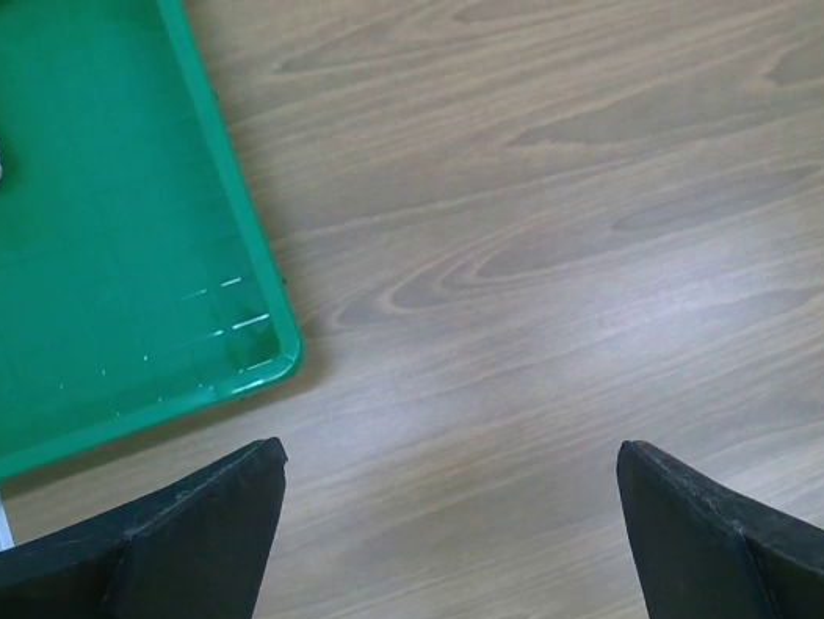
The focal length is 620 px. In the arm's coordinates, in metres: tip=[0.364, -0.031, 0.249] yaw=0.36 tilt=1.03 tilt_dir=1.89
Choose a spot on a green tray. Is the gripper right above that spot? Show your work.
Green tray: at (130, 306)
Going straight down, the gripper lands at: (439, 462)
Gap right in the image ≈ -0.189 m
Gap up in the image ≈ 0.095 m
Image right, in the arm's axes = (cos(yaw), sin(yaw)) = (cos(0.36), sin(0.36)) = (0.936, 0.352)
Image up, in the arm's axes = (-sin(yaw), cos(yaw)) = (-0.352, 0.936)
Move = gap right × image right + gap up × image up = -0.189 × (0.936, 0.352) + 0.095 × (-0.352, 0.936) = (-0.210, 0.022) m
Goal = tip + move = (0.364, -0.031) + (-0.210, 0.022) = (0.154, -0.009) m
Distance to move = √((-0.210)² + 0.022²) = 0.211 m
Lined up (within 0.02 m)? 0.211 ≥ 0.02, so no
